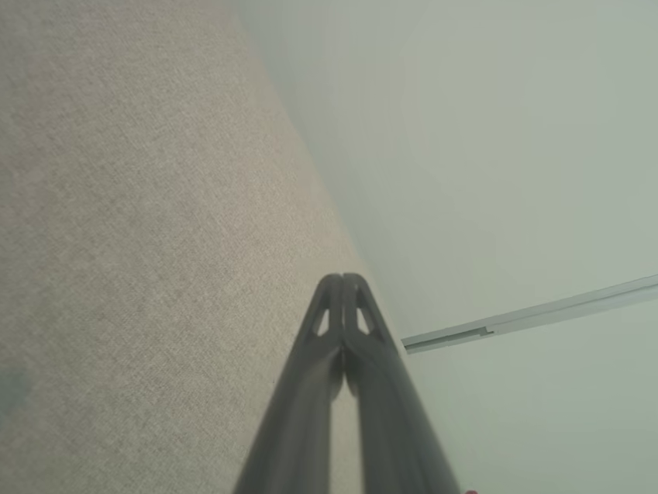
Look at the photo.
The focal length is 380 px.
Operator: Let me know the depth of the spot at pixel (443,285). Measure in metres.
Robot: The range from the camera to the spot at pixel (443,285) is 0.874 m.
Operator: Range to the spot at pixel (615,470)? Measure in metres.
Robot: The range from the camera to the spot at pixel (615,470) is 1.074 m.
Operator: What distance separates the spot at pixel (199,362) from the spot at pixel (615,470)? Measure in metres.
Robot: The spot at pixel (199,362) and the spot at pixel (615,470) are 1.444 m apart.
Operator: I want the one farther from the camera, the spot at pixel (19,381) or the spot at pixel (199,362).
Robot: Of the spot at pixel (19,381) and the spot at pixel (199,362), the one farther from the camera is the spot at pixel (199,362).
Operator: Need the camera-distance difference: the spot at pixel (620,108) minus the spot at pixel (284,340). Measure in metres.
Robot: The range offset of the spot at pixel (620,108) beyond the spot at pixel (284,340) is 0.317 m.
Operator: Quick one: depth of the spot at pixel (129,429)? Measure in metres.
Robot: Measured from the camera, the spot at pixel (129,429) is 0.159 m away.
